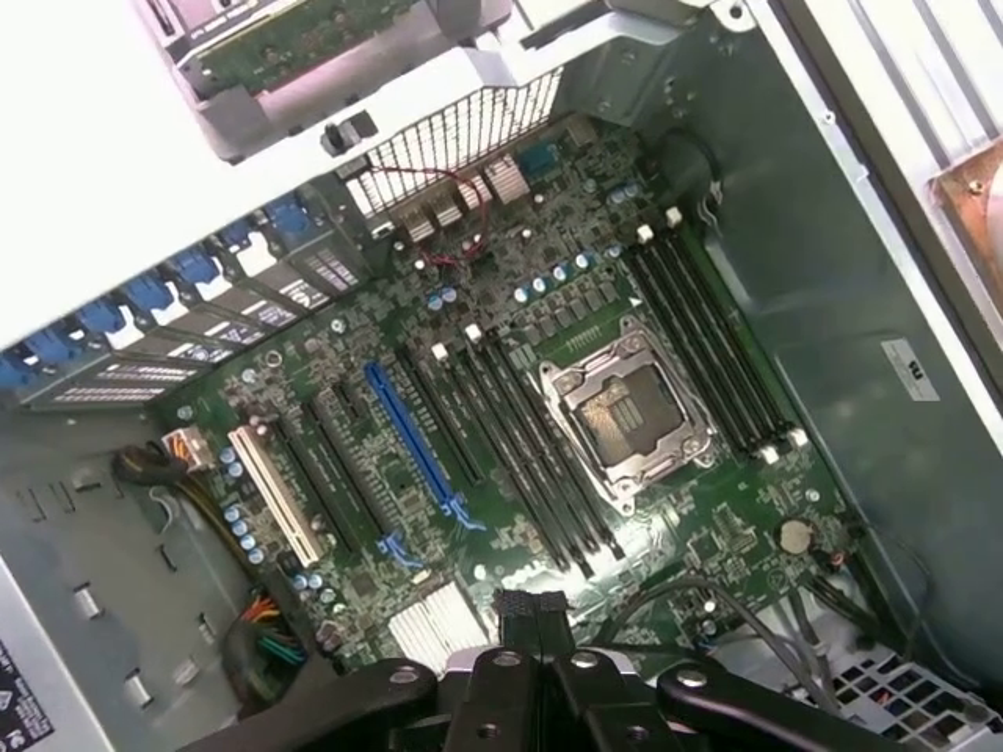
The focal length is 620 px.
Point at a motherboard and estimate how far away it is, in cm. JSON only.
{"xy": [541, 406], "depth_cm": 36.3}
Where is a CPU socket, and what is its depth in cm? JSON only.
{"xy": [632, 419], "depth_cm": 36.5}
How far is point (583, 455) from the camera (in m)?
0.363
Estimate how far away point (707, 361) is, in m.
0.367
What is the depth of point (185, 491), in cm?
33.7
